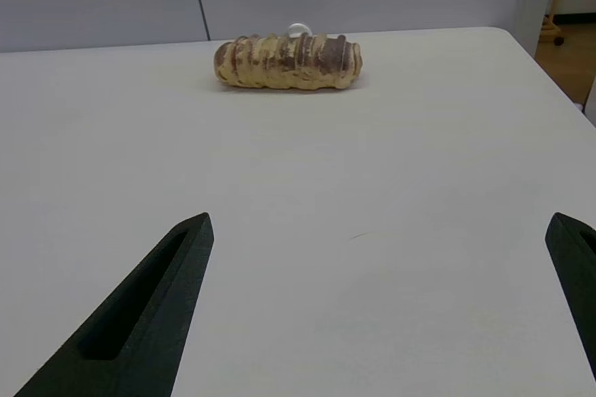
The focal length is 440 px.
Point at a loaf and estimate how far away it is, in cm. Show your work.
Position in the image: (288, 61)
Endpoints: (214, 61), (362, 61)
Size in pixels = 362 − 214 = 148 px
Actual size ≈ 15.6 cm
Depth = focal length × actual size ÷ size in pixels = 440 × 15.6 ÷ 148 = 46.4 cm
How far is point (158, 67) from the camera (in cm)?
56.9
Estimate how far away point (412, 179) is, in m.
0.34
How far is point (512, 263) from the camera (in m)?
0.27
